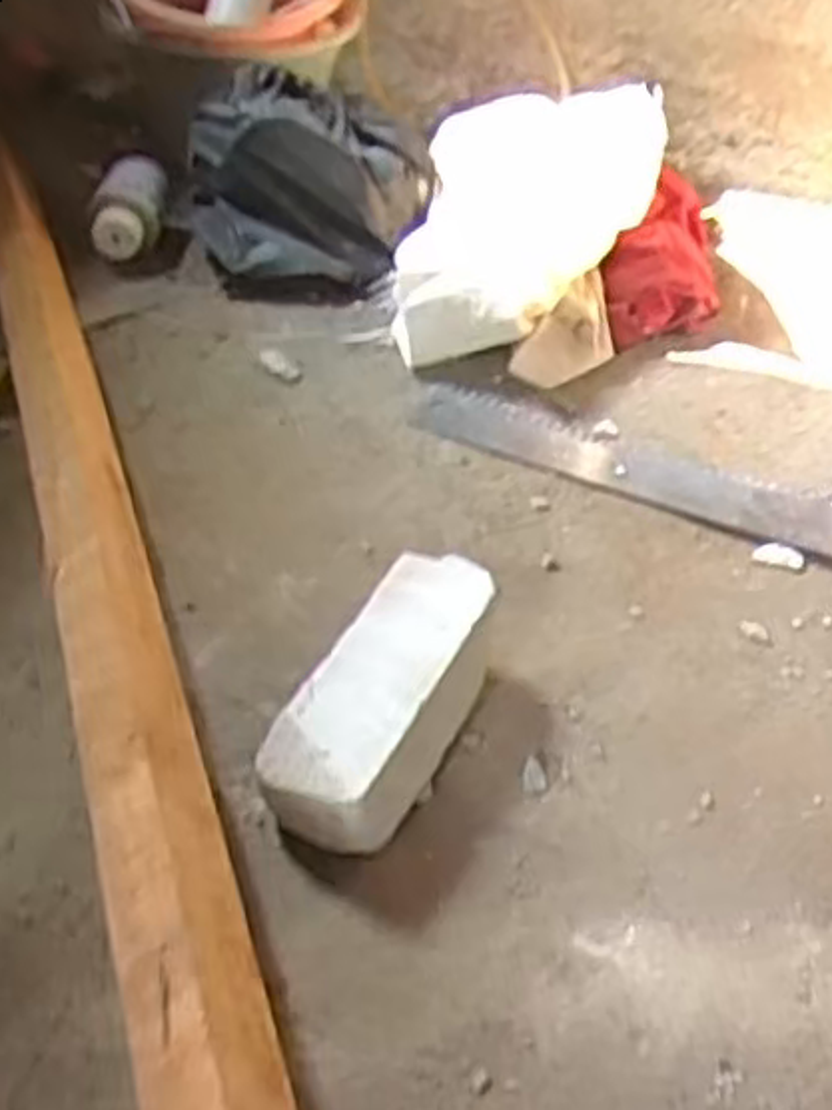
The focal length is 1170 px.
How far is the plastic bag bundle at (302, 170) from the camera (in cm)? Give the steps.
Edges: (182, 188), (431, 186)
True size ~ 23.4 cm
Size in the image = sqrt((431 - 182)**2 + (188 - 186)**2) = 249 px
Depth = focal length * true size / size in the image = 1170 * 23.4 / 249 = 110.0 cm
